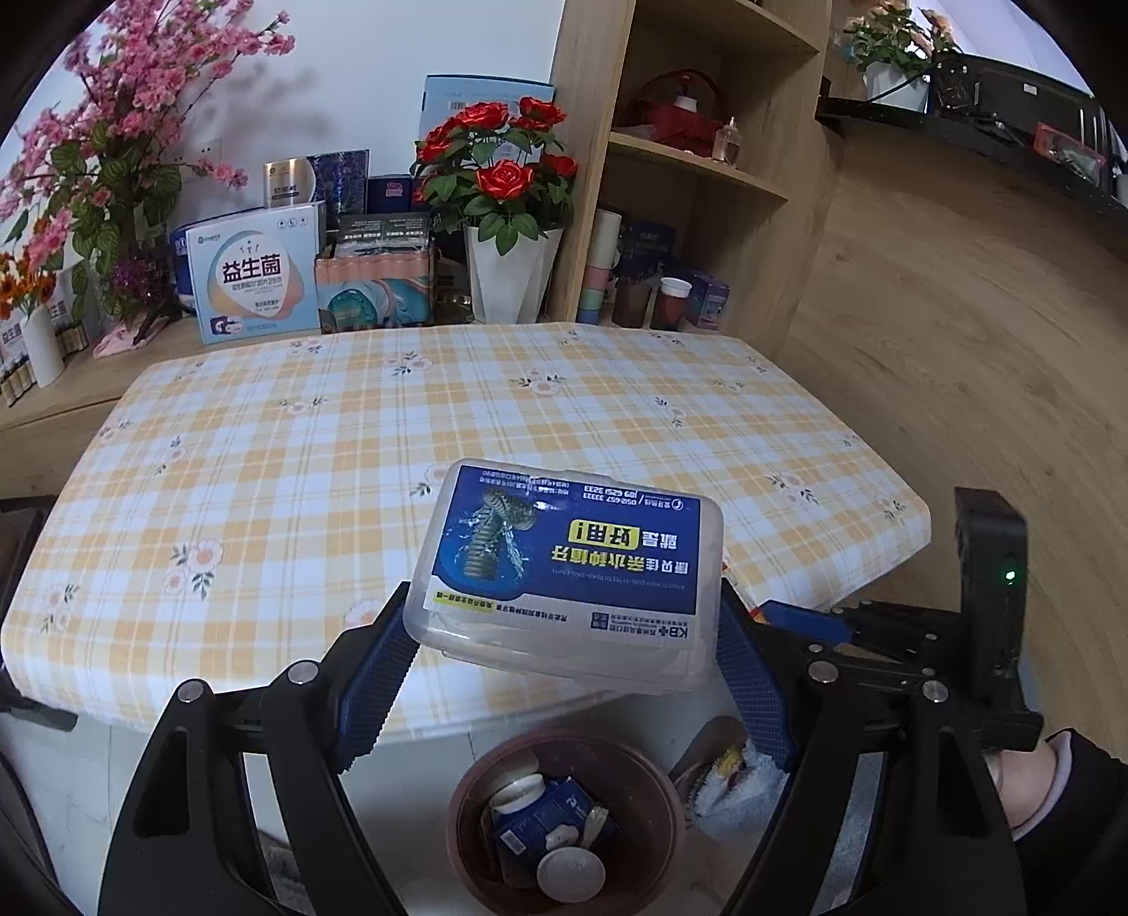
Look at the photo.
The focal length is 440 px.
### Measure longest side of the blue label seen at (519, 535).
~0.064 m

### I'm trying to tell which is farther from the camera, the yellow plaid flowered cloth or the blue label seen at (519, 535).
the yellow plaid flowered cloth

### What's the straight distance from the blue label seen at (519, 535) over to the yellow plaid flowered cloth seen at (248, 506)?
~0.353 m

